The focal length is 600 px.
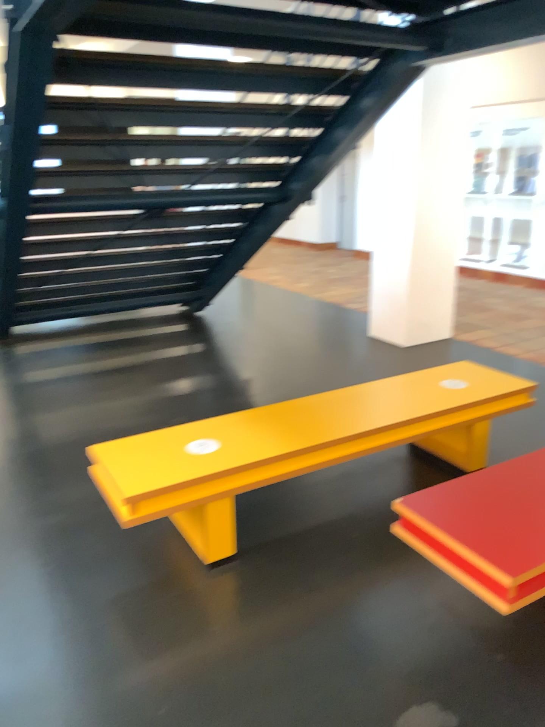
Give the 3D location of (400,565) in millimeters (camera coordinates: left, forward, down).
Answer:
(-534, 2486, 867)

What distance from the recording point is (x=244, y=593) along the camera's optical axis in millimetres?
2332

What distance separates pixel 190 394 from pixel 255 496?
1638 millimetres

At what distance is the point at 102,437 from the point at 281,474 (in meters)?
1.59

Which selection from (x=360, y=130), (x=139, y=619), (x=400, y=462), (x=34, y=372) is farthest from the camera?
(x=34, y=372)

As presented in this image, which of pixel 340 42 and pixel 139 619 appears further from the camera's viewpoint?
pixel 340 42

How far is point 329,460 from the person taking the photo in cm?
259

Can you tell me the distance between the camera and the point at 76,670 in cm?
198

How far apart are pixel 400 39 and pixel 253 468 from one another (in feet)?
7.41

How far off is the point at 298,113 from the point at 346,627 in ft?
10.1

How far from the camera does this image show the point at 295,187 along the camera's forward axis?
4.68 metres

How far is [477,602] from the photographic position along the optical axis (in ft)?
7.43

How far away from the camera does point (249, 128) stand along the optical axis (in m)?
3.90

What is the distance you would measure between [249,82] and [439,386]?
6.75 ft

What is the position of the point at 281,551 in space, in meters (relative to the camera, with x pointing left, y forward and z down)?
(-0.04, 2.60, 0.85)

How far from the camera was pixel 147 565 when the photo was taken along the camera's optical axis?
98.3 inches

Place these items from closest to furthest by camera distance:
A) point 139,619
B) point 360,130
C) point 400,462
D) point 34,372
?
point 139,619 → point 400,462 → point 360,130 → point 34,372

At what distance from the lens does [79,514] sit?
2.86 meters

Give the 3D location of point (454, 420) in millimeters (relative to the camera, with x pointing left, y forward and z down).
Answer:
(-911, 2990, 322)

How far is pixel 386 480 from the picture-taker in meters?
3.15

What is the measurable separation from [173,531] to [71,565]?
0.46 metres

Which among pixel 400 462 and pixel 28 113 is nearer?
pixel 28 113

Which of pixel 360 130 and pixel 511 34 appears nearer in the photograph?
pixel 511 34
